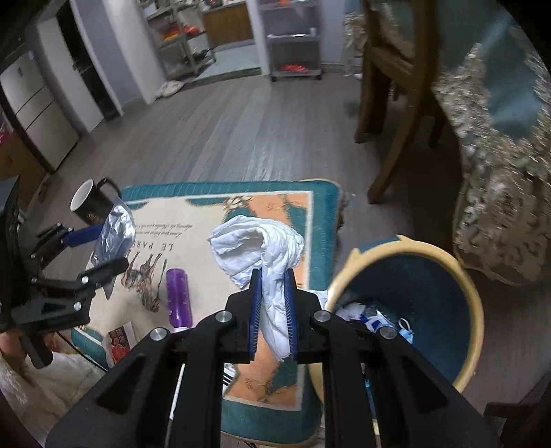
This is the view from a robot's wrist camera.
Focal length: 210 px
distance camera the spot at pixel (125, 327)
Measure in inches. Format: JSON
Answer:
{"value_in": 10.0}
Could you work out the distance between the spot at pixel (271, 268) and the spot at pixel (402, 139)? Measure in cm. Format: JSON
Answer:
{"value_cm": 44.9}
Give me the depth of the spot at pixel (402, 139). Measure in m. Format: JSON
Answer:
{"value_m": 0.382}
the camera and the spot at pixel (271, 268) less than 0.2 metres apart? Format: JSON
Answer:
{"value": true}
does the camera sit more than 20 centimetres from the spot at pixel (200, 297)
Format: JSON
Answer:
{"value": true}
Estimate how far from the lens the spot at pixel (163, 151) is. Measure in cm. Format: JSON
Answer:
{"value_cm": 93.6}
